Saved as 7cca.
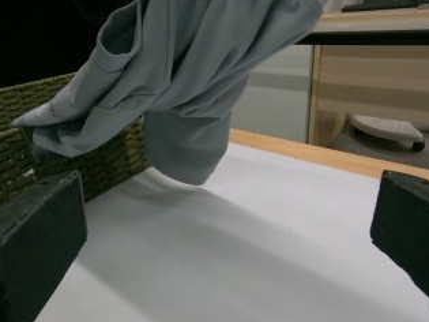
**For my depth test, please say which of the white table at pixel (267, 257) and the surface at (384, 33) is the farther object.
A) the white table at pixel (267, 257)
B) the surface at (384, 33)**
B

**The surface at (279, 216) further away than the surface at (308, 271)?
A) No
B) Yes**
B

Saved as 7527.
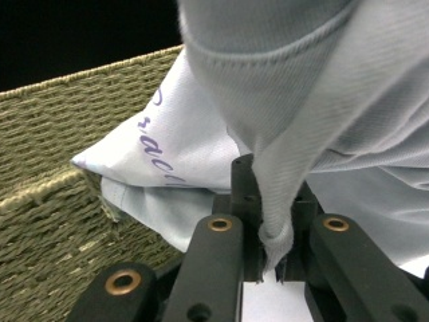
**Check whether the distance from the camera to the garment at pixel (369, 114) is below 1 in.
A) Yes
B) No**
B

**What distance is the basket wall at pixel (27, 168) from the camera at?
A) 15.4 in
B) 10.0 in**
A

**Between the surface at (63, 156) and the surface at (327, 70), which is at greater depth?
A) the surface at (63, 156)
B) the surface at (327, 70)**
A

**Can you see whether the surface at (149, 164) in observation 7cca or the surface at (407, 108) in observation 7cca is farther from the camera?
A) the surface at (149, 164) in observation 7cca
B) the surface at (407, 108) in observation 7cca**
B

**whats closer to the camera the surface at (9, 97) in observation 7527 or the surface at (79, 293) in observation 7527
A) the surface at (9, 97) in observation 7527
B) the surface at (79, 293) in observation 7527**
B

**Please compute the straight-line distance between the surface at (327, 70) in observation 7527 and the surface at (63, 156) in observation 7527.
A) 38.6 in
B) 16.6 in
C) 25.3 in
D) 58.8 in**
B

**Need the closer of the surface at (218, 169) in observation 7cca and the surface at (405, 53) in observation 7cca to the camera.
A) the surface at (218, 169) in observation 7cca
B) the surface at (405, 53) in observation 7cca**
A

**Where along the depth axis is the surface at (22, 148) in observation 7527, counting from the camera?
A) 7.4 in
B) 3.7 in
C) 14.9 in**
C

